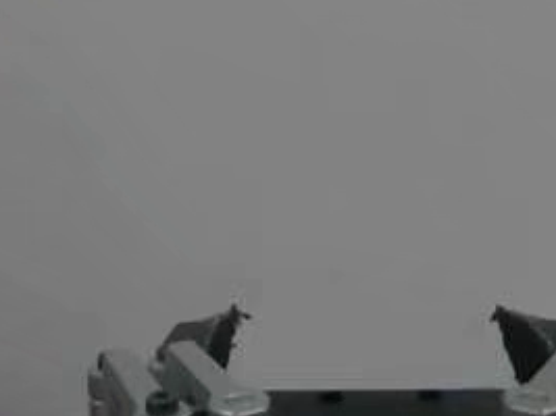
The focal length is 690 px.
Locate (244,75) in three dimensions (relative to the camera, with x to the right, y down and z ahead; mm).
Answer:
(-29, -118, 611)

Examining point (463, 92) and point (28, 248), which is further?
point (28, 248)

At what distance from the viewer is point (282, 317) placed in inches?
26.24

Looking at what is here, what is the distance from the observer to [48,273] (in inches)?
26.47

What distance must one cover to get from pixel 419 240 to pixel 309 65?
7.54 inches

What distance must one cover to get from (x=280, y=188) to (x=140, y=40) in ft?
0.595

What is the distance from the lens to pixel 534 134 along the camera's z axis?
60.3 centimetres

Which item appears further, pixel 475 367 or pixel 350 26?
pixel 475 367

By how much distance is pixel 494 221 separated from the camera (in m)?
0.627

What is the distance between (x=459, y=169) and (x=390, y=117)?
80mm

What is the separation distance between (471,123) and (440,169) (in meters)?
0.050

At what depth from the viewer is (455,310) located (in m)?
0.652

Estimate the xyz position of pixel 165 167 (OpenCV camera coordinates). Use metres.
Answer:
(-0.102, -0.038, 0.638)

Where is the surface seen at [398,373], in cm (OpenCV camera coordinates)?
(11.9, 16.1, 67.4)

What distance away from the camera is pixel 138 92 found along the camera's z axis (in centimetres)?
62.3

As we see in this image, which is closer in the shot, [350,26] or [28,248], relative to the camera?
[350,26]

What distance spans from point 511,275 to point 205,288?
0.953 ft

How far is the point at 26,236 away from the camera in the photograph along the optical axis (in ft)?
2.182

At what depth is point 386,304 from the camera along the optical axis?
0.656 meters

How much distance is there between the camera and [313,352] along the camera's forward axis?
26.53 inches

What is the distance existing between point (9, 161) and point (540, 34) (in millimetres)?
495
